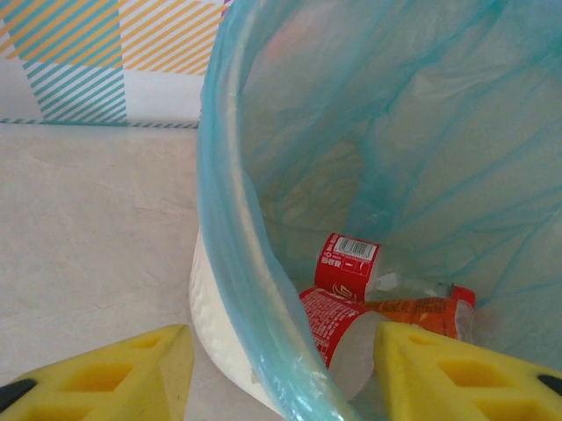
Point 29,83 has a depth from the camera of 13 in.
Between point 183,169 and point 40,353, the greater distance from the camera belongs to point 183,169.
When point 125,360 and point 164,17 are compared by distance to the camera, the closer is point 125,360.
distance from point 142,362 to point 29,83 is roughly 15 in
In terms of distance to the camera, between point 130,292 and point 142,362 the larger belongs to point 130,292.
